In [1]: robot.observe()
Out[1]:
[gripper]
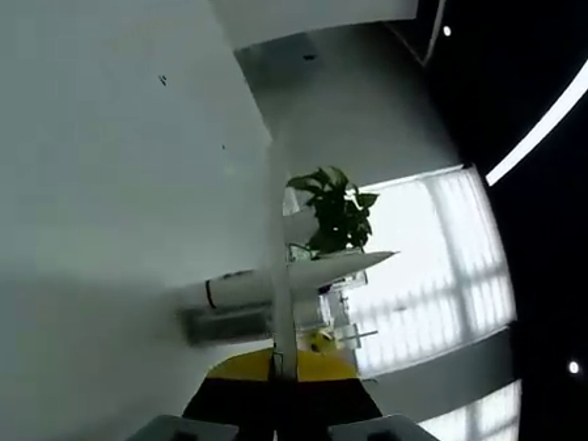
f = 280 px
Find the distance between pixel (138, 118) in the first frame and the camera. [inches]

8.5

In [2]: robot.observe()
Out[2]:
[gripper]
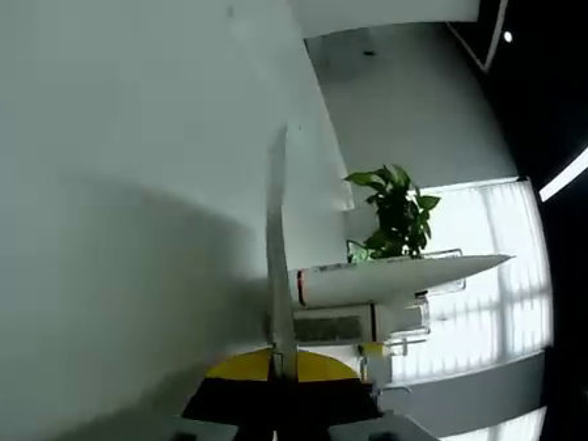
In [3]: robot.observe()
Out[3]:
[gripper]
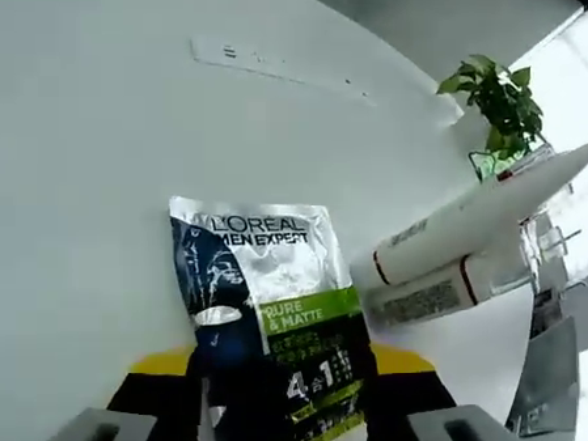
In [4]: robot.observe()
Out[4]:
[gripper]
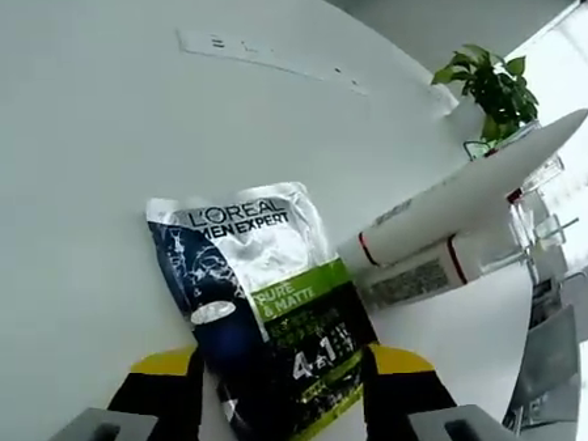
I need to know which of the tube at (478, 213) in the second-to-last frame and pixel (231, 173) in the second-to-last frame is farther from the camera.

pixel (231, 173) in the second-to-last frame

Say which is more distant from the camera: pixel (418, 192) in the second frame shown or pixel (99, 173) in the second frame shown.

pixel (418, 192) in the second frame shown

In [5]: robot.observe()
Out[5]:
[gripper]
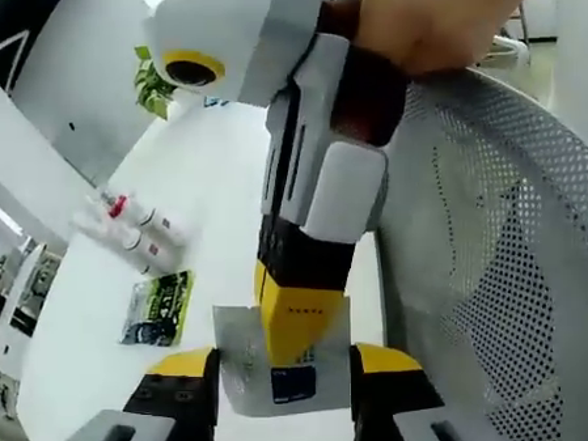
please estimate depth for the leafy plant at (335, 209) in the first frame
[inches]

39.9

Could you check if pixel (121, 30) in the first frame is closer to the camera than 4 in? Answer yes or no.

no

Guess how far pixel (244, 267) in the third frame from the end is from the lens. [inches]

5.7

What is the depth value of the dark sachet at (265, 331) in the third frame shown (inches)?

5.2

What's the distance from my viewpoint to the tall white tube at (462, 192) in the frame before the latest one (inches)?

4.4

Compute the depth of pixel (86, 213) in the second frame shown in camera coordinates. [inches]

3.0

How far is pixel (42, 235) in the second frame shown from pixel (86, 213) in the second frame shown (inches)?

0.8

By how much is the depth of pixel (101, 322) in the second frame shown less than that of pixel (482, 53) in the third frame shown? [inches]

60.2

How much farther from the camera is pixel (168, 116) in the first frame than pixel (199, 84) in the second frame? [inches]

4.7

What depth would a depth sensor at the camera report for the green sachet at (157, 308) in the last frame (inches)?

13.8

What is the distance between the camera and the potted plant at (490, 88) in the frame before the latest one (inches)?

24.0

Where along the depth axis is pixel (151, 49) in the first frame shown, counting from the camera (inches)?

10.0

